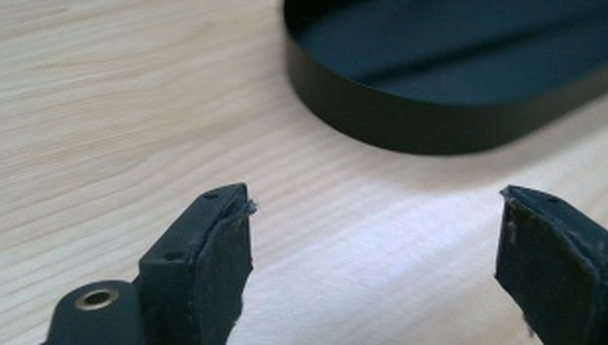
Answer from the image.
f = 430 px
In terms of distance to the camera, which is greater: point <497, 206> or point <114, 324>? Point <497, 206>.
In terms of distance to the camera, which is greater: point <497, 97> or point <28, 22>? Point <28, 22>.
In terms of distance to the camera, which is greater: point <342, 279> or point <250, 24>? Point <250, 24>.
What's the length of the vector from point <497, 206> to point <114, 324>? 15.3 cm.
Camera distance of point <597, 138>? 19.6 cm.
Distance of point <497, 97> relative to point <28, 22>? 27.6 cm.
